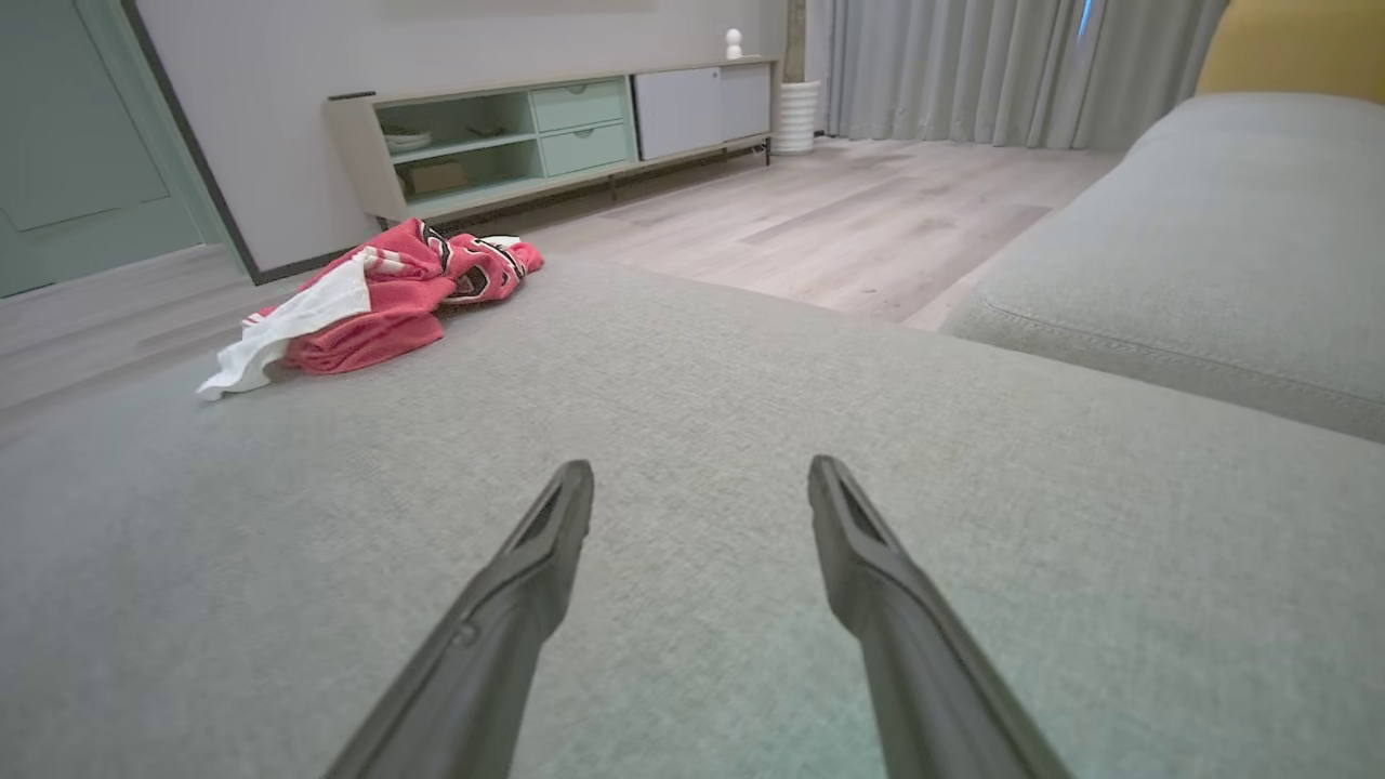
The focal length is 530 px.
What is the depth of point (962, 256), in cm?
153.7
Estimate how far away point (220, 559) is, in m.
0.205
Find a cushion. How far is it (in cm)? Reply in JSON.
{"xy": [1195, 282], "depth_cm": 39.6}
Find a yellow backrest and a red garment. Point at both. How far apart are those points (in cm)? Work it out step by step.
Yellow backrest: at (1262, 52), depth ≈ 165.3 cm
Red garment: at (449, 272), depth ≈ 37.2 cm
Difference across the image ≈ 240.7 cm
Depth difference = 165.3 − 37.2 = 128.1 cm
Straight-line distance = √(difference across the image² + depth difference²) = √(240.7² + 128.1²) = 272.7 cm
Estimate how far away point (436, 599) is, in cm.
17.3
